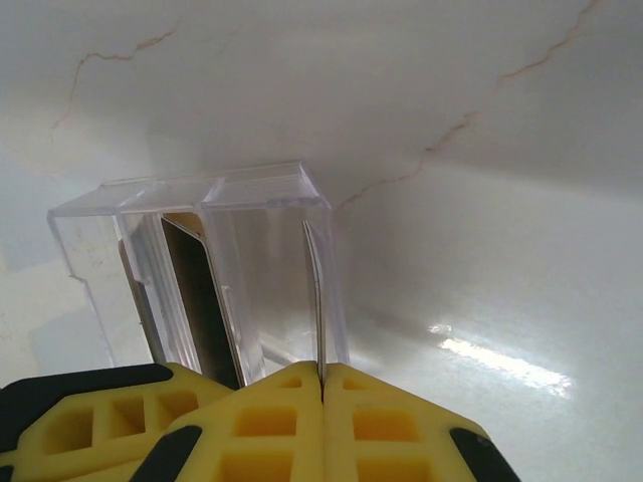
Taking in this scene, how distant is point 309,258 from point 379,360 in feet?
0.169

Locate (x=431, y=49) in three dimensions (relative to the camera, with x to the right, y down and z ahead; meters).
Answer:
(0.033, -0.056, 0.115)

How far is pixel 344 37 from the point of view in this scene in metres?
0.127

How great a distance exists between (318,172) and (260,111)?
3.3cm

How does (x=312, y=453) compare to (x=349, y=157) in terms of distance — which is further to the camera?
(x=349, y=157)

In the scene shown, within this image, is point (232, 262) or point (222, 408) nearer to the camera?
point (222, 408)

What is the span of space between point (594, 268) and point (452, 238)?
40 millimetres

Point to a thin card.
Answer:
[318, 291]

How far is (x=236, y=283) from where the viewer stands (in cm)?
18.3

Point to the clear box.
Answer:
[242, 196]

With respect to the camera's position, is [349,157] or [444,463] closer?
[444,463]

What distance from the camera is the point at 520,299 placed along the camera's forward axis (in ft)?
0.413

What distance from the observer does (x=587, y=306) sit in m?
0.117

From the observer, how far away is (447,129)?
12.0cm

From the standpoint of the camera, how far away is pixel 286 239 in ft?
0.535

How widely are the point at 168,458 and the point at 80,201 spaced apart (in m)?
0.218

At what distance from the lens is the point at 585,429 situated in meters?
0.129

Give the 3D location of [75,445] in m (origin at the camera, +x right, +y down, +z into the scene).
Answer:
(-0.059, 0.049, 0.094)

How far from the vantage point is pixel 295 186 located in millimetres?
153
